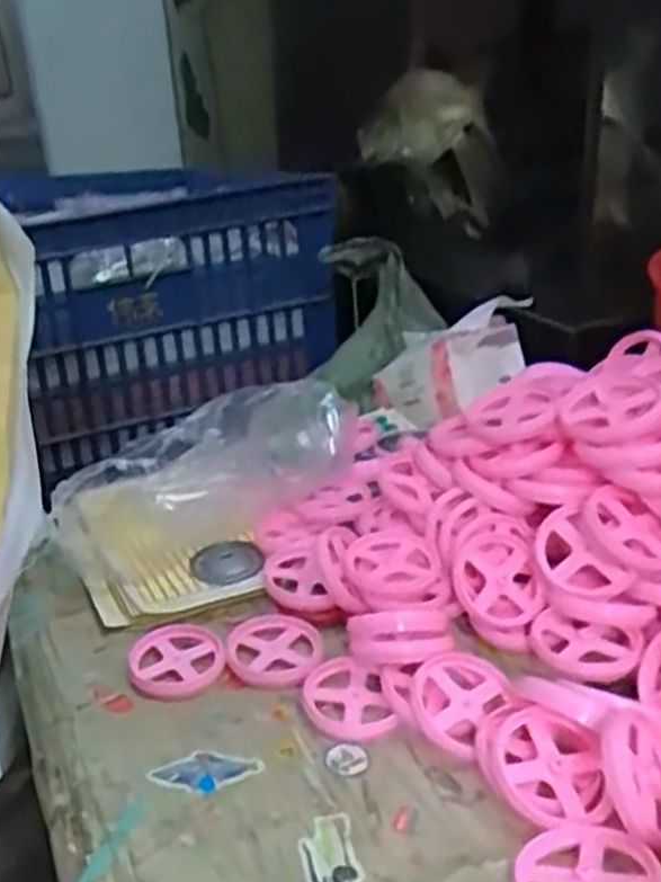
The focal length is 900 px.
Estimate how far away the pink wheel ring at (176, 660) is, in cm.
61.0
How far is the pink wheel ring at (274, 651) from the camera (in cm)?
60.8
